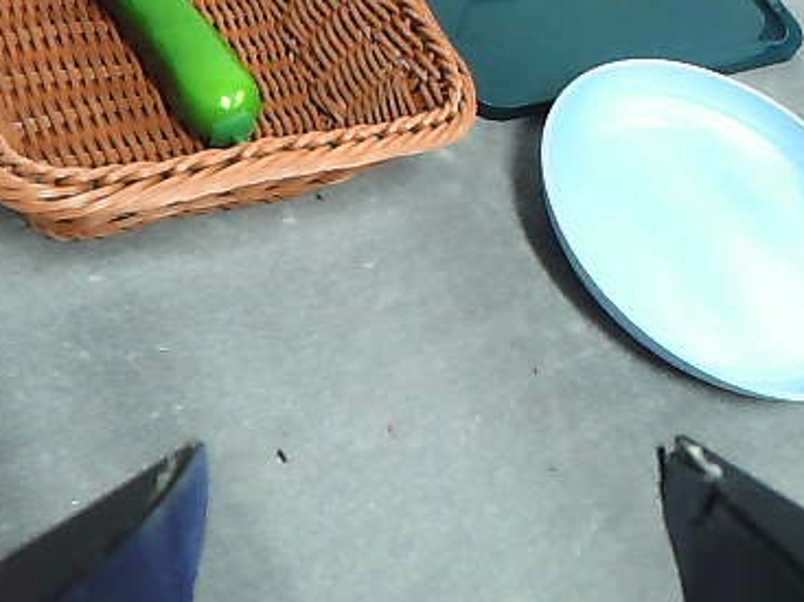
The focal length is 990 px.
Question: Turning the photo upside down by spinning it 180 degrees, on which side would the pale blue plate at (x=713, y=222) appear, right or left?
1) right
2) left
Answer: 2

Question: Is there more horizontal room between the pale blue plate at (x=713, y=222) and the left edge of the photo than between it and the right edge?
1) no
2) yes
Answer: 2

